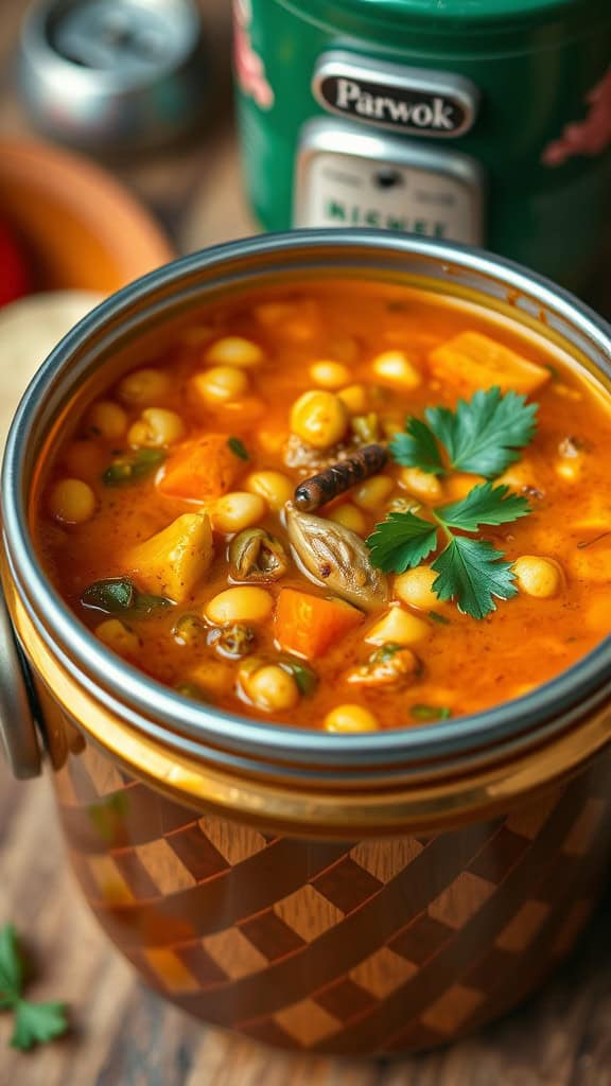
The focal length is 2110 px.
(1) Which has more distance from the camera: the cilantro leaf at pixel (485, 431) or the white label on container?
(a) the white label on container (b) the cilantro leaf
Solution: a
(2) Is the point at (98, 686) less than 80 cm away from where the picture was taken?
(a) Yes (b) No
Solution: a
(3) Kindly provide the distance between the carrot chunk at pixel (485, 365) and the white label on container at pixel (386, 196).
(a) 7.1 cm (b) 3.9 cm
Solution: a
